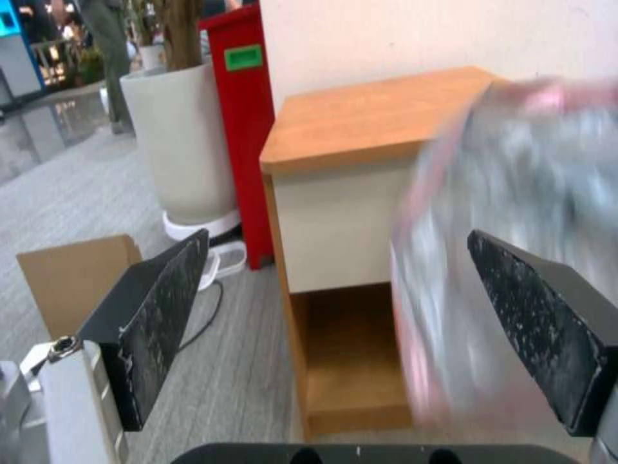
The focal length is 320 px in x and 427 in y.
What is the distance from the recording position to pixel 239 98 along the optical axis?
860 millimetres

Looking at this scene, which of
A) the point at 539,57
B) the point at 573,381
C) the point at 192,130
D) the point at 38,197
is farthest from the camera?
the point at 38,197

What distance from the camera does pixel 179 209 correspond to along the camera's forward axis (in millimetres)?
1081

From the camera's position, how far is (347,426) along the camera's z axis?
59.6 centimetres

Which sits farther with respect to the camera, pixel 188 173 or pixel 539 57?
pixel 188 173

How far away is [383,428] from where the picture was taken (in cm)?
59.6

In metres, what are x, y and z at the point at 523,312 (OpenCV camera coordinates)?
(0.065, 0.018, 0.094)

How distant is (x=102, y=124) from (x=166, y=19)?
2.978 metres

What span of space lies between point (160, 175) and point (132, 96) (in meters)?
0.197

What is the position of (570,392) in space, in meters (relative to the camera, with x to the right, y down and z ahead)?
(0.065, 0.030, 0.077)

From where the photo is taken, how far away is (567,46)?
66.2 cm

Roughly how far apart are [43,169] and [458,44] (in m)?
2.856

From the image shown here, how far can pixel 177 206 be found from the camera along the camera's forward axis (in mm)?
1077

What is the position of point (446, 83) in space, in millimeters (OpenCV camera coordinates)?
(246, -198, 561)

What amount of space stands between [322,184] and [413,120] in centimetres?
14.5

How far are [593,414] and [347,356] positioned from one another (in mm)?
602

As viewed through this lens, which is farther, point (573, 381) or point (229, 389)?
point (229, 389)

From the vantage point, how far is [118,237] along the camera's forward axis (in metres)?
0.825

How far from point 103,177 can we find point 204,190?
1378 millimetres

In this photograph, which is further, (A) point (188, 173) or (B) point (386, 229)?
(A) point (188, 173)

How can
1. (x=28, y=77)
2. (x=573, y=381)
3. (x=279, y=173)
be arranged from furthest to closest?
1. (x=28, y=77)
2. (x=279, y=173)
3. (x=573, y=381)

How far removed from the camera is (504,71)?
68.3 centimetres

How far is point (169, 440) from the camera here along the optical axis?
64.8 cm
